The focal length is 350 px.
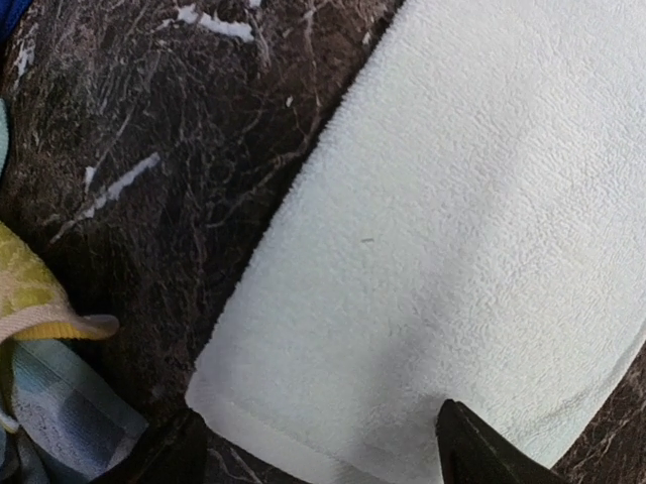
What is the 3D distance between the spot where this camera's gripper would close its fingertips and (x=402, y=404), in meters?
0.030

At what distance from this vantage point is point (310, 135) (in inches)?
4.04

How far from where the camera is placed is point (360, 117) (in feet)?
0.321

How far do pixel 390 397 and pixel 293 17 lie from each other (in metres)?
0.131

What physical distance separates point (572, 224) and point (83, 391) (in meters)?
0.201

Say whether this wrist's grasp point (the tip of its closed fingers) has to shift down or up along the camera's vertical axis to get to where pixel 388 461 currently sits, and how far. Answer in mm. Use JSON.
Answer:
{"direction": "down", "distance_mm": 27}

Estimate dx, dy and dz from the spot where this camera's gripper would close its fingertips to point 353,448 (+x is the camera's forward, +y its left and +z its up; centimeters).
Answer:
(2.0, -1.2, -2.2)

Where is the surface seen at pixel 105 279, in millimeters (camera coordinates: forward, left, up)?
(131, 90, -16)

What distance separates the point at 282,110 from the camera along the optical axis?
0.104 m

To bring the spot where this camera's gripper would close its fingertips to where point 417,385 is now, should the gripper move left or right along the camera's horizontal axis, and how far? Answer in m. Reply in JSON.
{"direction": "right", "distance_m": 0.031}

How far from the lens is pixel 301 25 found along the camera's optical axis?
99mm

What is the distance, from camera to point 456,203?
94 millimetres

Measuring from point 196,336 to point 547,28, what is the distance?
16.3cm

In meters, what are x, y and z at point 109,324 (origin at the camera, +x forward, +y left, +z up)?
(0.124, 0.085, -0.033)

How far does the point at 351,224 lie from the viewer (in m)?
0.102

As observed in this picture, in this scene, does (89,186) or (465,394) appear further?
(89,186)

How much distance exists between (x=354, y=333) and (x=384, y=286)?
0.058 feet

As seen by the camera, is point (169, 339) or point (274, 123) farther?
point (169, 339)

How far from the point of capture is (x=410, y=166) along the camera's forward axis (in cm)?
9.6

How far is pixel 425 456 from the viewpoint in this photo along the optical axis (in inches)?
4.17

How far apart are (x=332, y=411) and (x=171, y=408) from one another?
0.239ft

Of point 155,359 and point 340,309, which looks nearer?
point 340,309

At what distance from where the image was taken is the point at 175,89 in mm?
112

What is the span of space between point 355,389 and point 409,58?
4.20 inches

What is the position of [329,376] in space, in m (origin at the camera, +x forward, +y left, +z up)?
(0.110, -0.005, -0.045)
